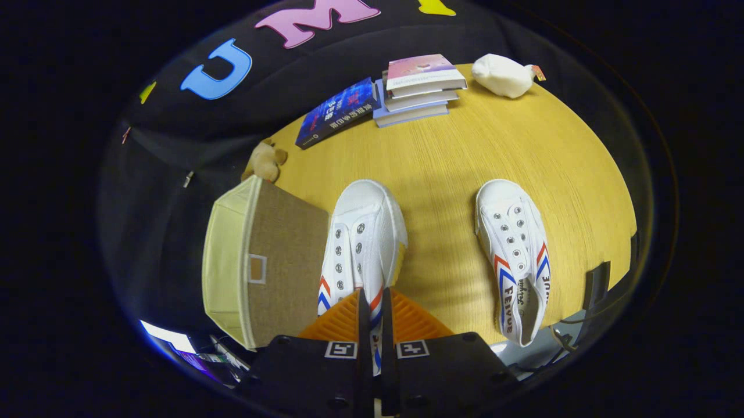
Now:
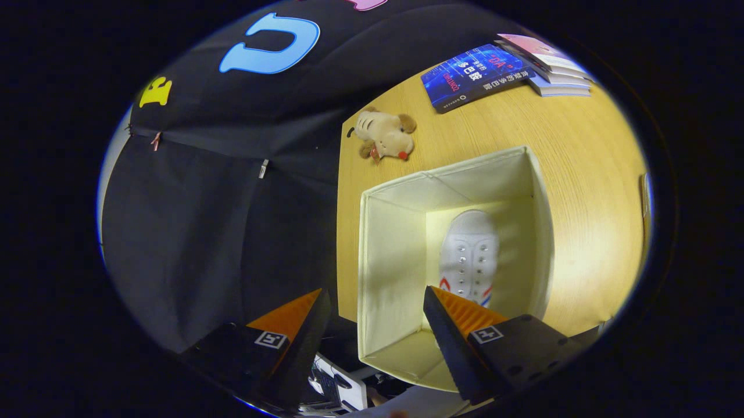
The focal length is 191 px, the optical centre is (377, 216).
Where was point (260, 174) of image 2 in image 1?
[185, 184]
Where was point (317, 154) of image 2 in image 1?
[231, 172]
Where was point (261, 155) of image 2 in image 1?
[189, 167]
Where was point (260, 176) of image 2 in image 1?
[184, 186]
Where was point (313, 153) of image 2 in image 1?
[228, 171]
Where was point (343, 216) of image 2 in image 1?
hidden
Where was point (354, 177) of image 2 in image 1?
hidden
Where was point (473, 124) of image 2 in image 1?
[316, 159]
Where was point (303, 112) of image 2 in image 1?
[225, 135]
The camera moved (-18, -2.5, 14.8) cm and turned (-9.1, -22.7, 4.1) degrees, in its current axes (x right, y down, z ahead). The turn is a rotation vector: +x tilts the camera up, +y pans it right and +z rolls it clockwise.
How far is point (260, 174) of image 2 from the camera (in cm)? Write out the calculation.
In image 1: (185, 184)
Lens distortion: too large to triangulate
Depth ≈ 81.4 cm
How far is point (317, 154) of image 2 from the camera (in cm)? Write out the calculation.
In image 1: (231, 172)
Lens distortion: too large to triangulate
Depth ≈ 91.5 cm
